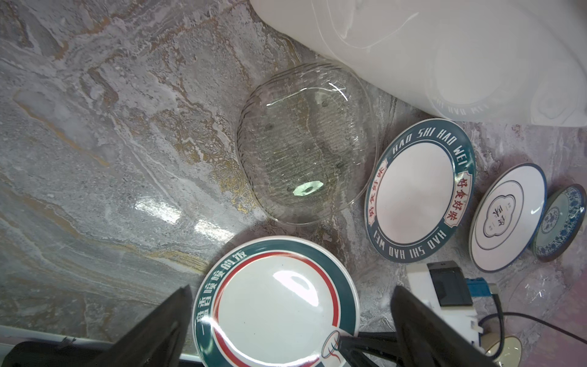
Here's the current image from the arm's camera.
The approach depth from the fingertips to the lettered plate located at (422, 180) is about 18.6 centimetres.
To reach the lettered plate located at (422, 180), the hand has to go right.
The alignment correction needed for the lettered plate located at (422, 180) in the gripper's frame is 18.2 centimetres to the right and 3.8 centimetres down.
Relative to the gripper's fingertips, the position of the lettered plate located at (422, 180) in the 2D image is higher.
